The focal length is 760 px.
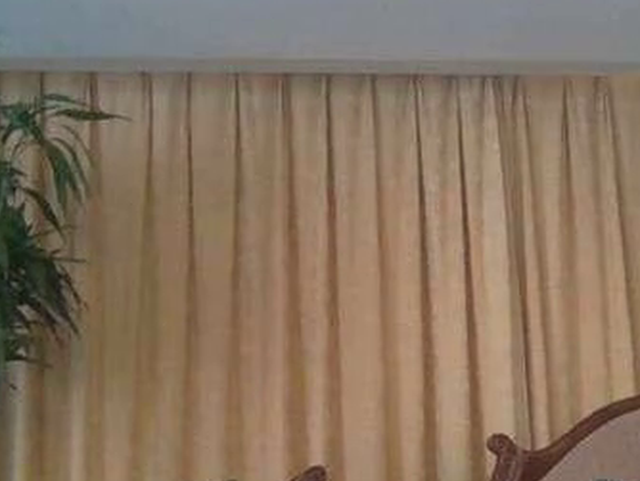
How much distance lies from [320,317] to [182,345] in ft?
1.683

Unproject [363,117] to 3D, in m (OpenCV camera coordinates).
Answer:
(0.171, -0.467, 2.975)

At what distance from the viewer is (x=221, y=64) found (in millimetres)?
2917

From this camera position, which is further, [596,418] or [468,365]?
[468,365]

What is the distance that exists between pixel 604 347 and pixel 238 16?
1.768m

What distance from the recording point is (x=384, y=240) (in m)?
2.860

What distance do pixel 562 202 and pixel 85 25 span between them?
1.811 metres

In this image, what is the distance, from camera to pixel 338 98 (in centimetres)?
299.2

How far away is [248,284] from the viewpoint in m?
2.828

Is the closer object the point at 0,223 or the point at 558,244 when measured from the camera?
the point at 0,223

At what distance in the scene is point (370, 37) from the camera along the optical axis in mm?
2602

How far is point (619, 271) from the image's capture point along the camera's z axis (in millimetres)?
2848

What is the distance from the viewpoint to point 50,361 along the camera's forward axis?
275.9cm

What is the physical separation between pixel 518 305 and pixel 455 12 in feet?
3.554

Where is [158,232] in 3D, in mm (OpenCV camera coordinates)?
(-594, -22, 2867)

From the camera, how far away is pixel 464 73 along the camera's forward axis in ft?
9.791

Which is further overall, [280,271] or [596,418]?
[280,271]

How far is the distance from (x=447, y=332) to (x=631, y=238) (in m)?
0.842

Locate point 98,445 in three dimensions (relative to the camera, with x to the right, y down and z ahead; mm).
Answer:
(-785, 733, 2690)

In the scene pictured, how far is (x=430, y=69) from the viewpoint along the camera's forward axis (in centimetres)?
294.7

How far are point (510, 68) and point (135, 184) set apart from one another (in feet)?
4.918
